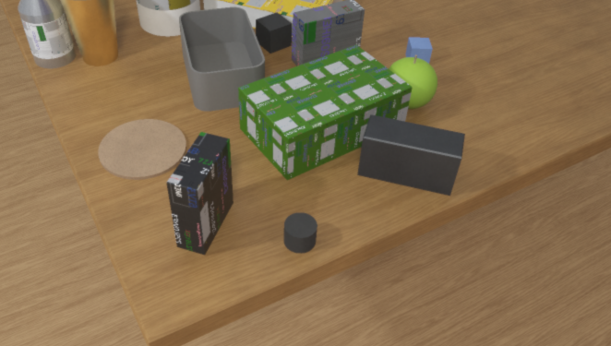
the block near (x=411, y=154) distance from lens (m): 0.607
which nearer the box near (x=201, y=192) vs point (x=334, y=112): box near (x=201, y=192)
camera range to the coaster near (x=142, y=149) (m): 0.657
